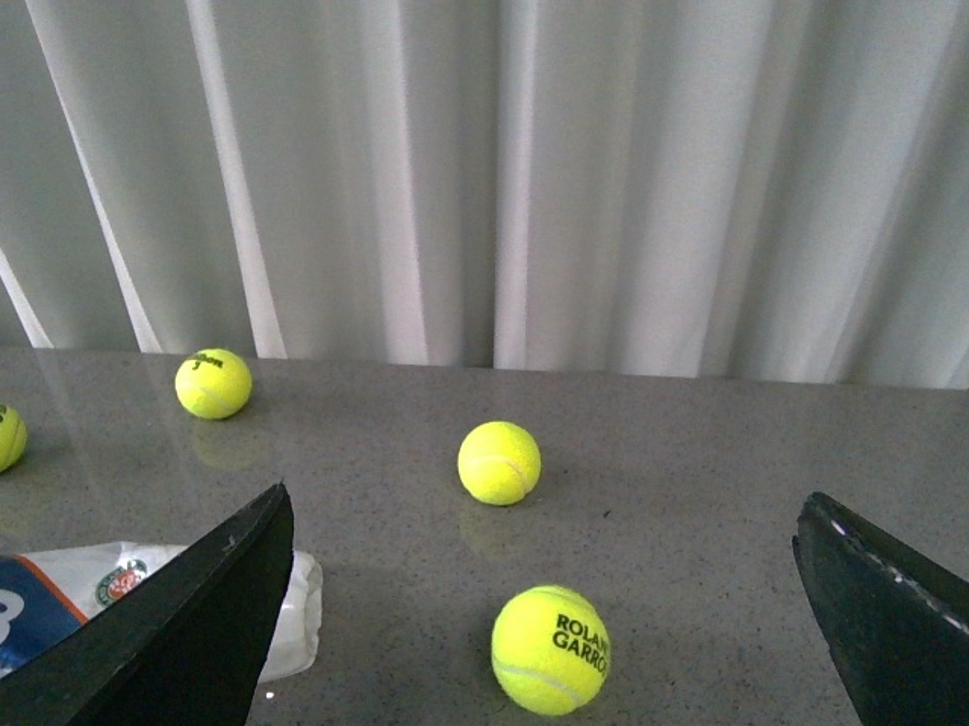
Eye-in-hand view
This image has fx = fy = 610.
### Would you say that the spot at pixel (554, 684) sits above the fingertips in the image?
No.

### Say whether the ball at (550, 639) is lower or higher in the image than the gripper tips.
The ball at (550, 639) is lower in the image.

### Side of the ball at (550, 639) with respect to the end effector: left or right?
I'm going with right.

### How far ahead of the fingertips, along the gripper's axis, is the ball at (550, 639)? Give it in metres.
0.13 metres along the approach axis.

